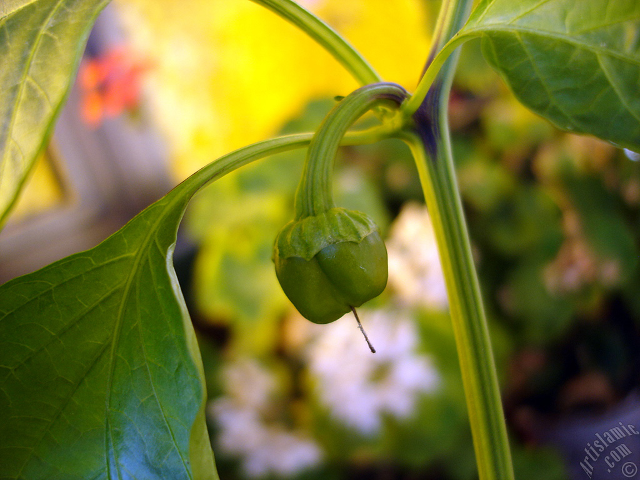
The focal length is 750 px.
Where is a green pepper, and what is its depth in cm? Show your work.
Pixel: (330, 264)
Endpoints: (283, 289), (380, 237)
Size in pixels = sqrt((380 - 283)^2 + (289 - 237)^2) = 110 px
Actual size ≈ 2.3 cm
Distance = focal length * actual size / size in pixels = 750 * 2.3 / 110 = 15.7 cm
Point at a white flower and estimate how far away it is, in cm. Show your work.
Pixel: (370, 372)
Endpoints: (310, 362), (439, 378)
Size in pixels = sqrt((439 - 310)^2 + (378 - 362)^2) = 130 px
Actual size ≈ 6.5 cm
Distance = focal length * actual size / size in pixels = 750 * 6.5 / 130 = 37.5 cm
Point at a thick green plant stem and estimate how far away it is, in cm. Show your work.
Pixel: (331, 139)
Endpoints: (295, 219), (382, 83)
Size in pixels = sqrt((382 - 295)^2 + (219 - 83)^2) = 161 px
Actual size ≈ 3.3 cm
Distance = focal length * actual size / size in pixels = 750 * 3.3 / 161 = 15.4 cm
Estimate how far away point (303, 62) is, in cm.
45.3
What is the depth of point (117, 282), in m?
0.16
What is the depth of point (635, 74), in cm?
14.7
